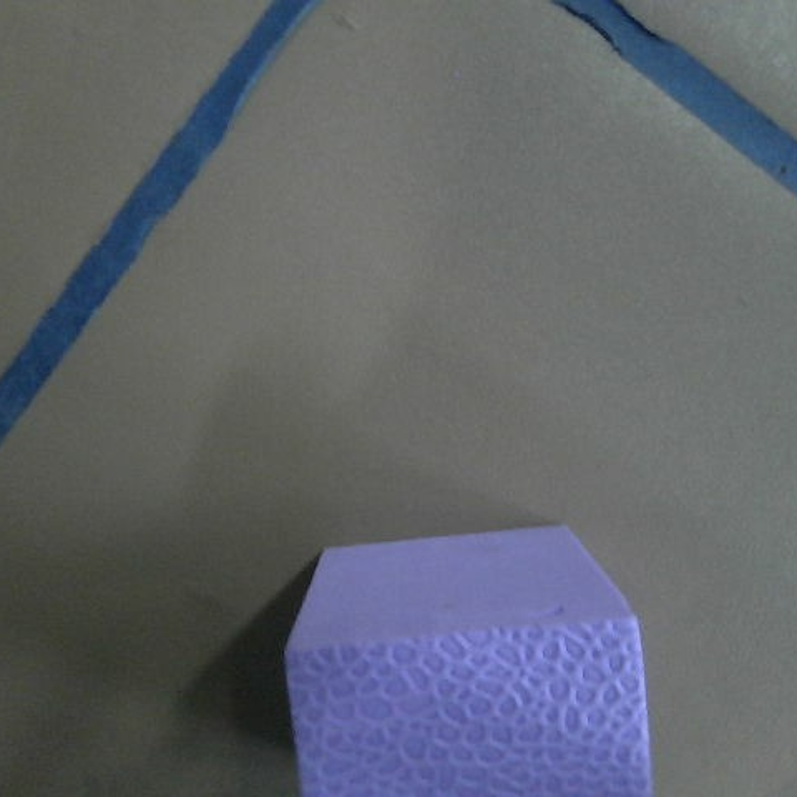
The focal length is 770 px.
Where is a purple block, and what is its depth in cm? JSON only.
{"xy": [469, 664], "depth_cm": 13.2}
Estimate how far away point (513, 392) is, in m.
0.19
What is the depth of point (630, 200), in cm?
18.2
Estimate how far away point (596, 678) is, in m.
0.13
